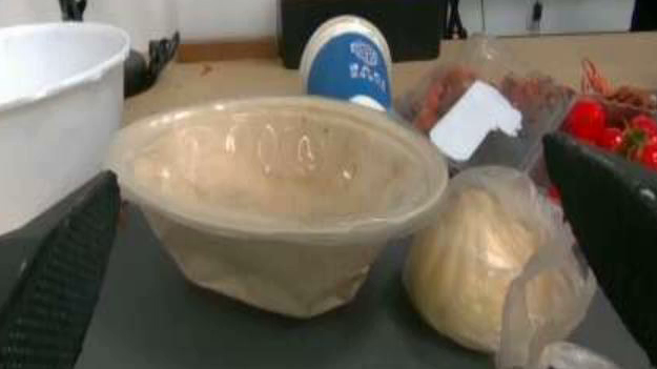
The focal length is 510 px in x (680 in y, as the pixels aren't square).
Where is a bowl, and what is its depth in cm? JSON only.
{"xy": [275, 195], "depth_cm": 34.5}
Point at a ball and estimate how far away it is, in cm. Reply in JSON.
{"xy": [474, 267], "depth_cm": 25.1}
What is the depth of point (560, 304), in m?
0.24
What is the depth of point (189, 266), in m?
0.28
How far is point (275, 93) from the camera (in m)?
0.62
